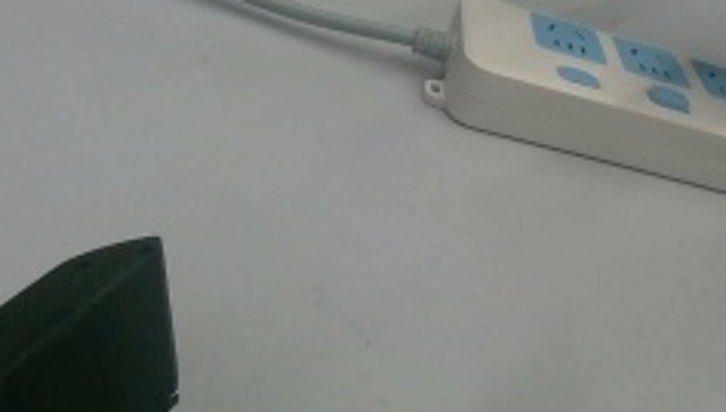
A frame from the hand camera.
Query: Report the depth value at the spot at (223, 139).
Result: Estimated at 9.4 in.
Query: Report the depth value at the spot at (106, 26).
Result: Estimated at 10.8 in.
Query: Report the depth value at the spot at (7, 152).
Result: Estimated at 8.5 in.
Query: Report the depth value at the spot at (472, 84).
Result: Estimated at 10.5 in.
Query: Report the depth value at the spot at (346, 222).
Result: Estimated at 8.8 in.
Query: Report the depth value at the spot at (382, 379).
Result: Estimated at 7.2 in.
